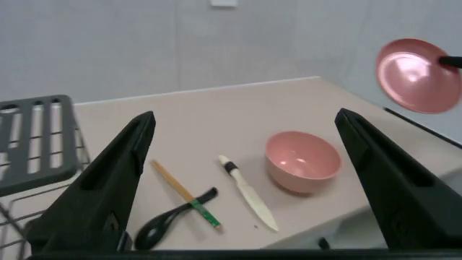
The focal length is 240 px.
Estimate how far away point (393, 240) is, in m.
0.085
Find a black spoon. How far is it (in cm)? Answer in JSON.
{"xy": [151, 233], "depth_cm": 35.0}
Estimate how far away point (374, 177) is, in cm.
9.8
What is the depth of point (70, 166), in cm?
21.3
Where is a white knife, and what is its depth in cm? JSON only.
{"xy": [254, 201], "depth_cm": 42.8}
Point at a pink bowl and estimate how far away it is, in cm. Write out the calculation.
Position in the image: (304, 162)
Opposite edges: (266, 162), (340, 162)
Span in pixels = 340 - 266 = 74 px
True span ~ 14.5 cm
Depth = focal length * true span / span in pixels = 240 * 14.5 / 74 = 47.0 cm
